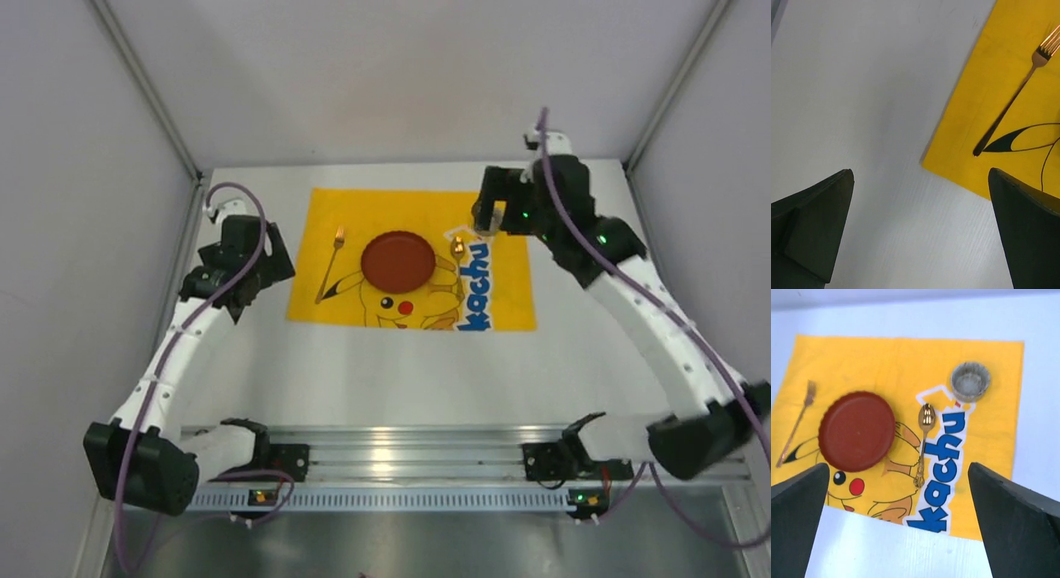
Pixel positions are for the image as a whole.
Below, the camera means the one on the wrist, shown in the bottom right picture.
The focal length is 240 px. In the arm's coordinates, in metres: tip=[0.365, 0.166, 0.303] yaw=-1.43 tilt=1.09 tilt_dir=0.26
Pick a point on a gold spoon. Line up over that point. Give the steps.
Gold spoon: at (922, 442)
Where the gripper would land: (934, 479)
Error right in the picture ≈ -0.021 m
Error up in the picture ≈ 0.071 m
Picture right, in the arm's axes = (cos(yaw), sin(yaw)) = (cos(-1.43), sin(-1.43)) = (0.140, -0.990)
Picture up, in the arm's axes = (-sin(yaw), cos(yaw)) = (0.990, 0.140)
Move = error right × picture right + error up × picture up = -0.021 × (0.140, -0.990) + 0.071 × (0.990, 0.140) = (0.067, 0.031) m
Goal = tip + move = (0.365, 0.166) + (0.067, 0.031) = (0.432, 0.197) m
Length of the move = √(0.067² + 0.031²) = 0.074 m
Lined up to begin with (within 0.02 m)? 0.074 ≥ 0.02, so no
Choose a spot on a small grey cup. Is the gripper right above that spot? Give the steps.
Small grey cup: at (969, 381)
Where the gripper would land: (934, 479)
Error right in the picture ≈ 0.073 m
Error up in the picture ≈ 0.186 m
Picture right, in the arm's axes = (cos(yaw), sin(yaw)) = (cos(-1.43), sin(-1.43)) = (0.140, -0.990)
Picture up, in the arm's axes = (-sin(yaw), cos(yaw)) = (0.990, 0.140)
Move = error right × picture right + error up × picture up = 0.073 × (0.140, -0.990) + 0.186 × (0.990, 0.140) = (0.194, -0.046) m
Goal = tip + move = (0.365, 0.166) + (0.194, -0.046) = (0.559, 0.120) m
Length of the move = √(0.194² + (-0.046)²) = 0.199 m
Lined up (within 0.02 m)? 0.199 ≥ 0.02, so no
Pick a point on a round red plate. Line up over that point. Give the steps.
Round red plate: at (856, 430)
Where the gripper would land: (934, 479)
Error right in the picture ≈ -0.161 m
Error up in the picture ≈ 0.101 m
Picture right, in the arm's axes = (cos(yaw), sin(yaw)) = (cos(-1.43), sin(-1.43)) = (0.140, -0.990)
Picture up, in the arm's axes = (-sin(yaw), cos(yaw)) = (0.990, 0.140)
Move = error right × picture right + error up × picture up = -0.161 × (0.140, -0.990) + 0.101 × (0.990, 0.140) = (0.077, 0.174) m
Goal = tip + move = (0.365, 0.166) + (0.077, 0.174) = (0.442, 0.340) m
Length of the move = √(0.077² + 0.174²) = 0.190 m
Lined up to begin with (within 0.02 m)? 0.190 ≥ 0.02, so no
